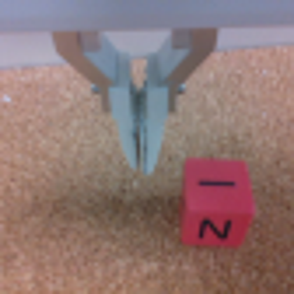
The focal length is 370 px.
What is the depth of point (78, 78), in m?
0.302
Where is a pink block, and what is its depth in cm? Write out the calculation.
Location: (218, 208)
Edges: (215, 241), (221, 161)
Span in pixels = √((221 - 215)² + (241 - 161)²) = 80 px
True span ≈ 4.4 cm
Depth = focal length · true span / span in pixels = 370 · 4.4 / 80 = 20.4 cm
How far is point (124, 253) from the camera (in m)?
0.205
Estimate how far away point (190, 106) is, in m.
0.285
